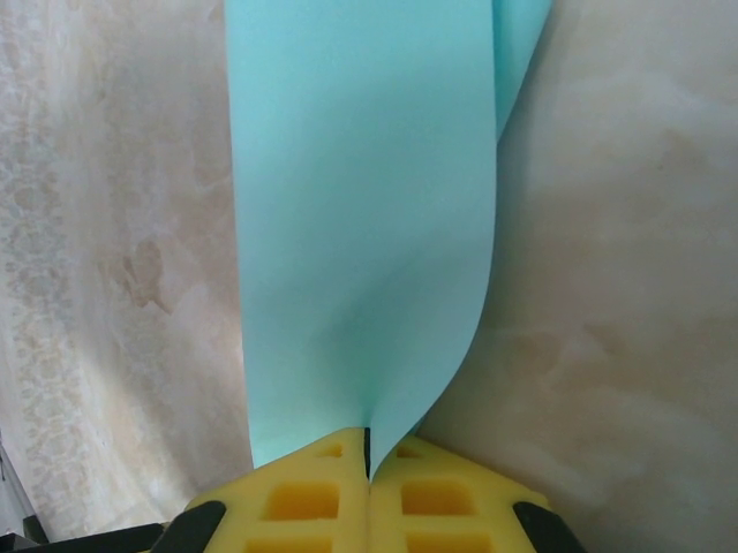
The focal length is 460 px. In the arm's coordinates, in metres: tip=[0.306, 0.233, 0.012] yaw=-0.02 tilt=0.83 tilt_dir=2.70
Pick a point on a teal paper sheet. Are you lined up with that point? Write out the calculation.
Teal paper sheet: pixel (367, 114)
Spot straight below the gripper: (381, 447)
Gap right in the picture ≈ 0.006 m (measured in the arm's xy plane; from this camera angle, the point appears left of the landing spot)
Gap up in the picture ≈ 0.065 m
Picture right, in the arm's axes = (cos(yaw), sin(yaw)) = (cos(-0.02), sin(-0.02)) = (1.000, -0.020)
Picture up, in the arm's axes = (-sin(yaw), cos(yaw)) = (0.020, 1.000)
Move = gap right * picture right + gap up * picture up = 0.006 * (1.000, -0.020) + 0.065 * (0.020, 1.000) = (0.007, 0.065) m
New position = tip + move = (0.306, 0.233) + (0.007, 0.065) = (0.313, 0.298) m
Distance to move = sqrt(0.007^2 + 0.065^2) = 0.065 m
Lined up (within 0.02 m)? 0.065 >= 0.02, so no
